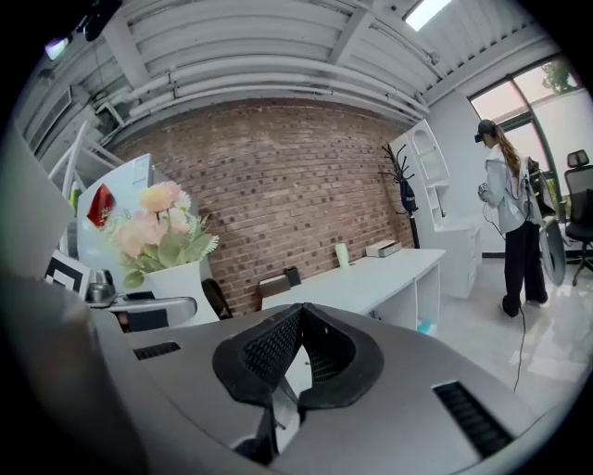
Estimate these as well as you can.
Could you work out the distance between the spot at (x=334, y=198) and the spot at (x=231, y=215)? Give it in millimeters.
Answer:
869
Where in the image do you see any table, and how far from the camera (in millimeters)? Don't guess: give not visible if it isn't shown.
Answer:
(x=372, y=277), 777 millimeters
